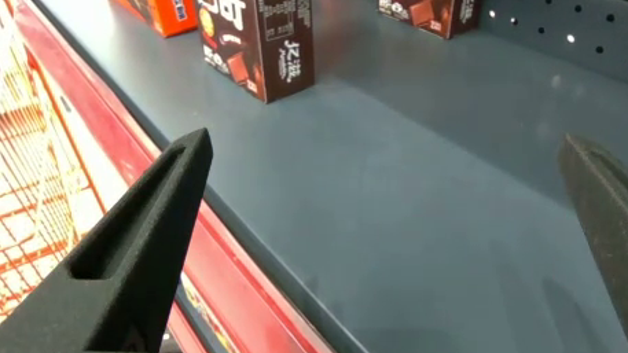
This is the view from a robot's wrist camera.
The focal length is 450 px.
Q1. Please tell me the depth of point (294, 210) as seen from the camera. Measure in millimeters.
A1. Looks like 260 mm.

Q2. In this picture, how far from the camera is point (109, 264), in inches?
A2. I'd estimate 3.4 in.

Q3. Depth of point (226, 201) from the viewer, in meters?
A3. The depth is 0.272 m.

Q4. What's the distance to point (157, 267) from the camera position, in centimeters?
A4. I'd say 9.1 cm.

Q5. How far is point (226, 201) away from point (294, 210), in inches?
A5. roughly 1.7 in

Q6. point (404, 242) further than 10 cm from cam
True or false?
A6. True.

